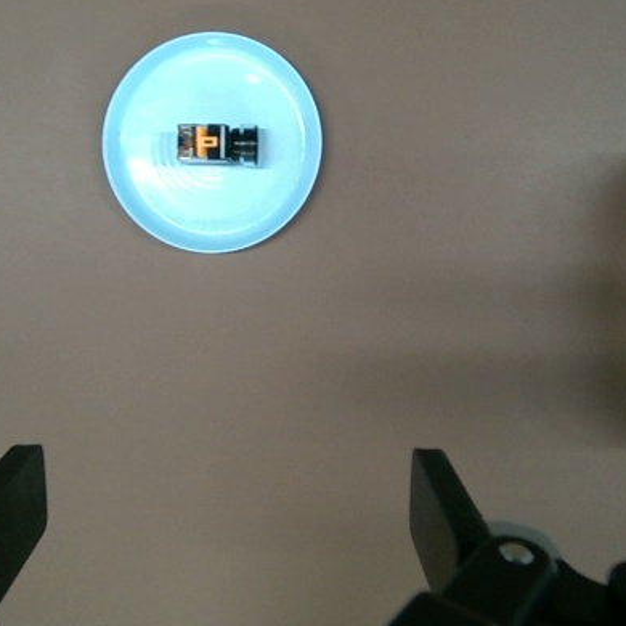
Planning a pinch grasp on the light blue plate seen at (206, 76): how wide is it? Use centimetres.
18.5 cm
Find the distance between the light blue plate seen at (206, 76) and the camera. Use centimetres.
Its depth is about 53.7 cm.
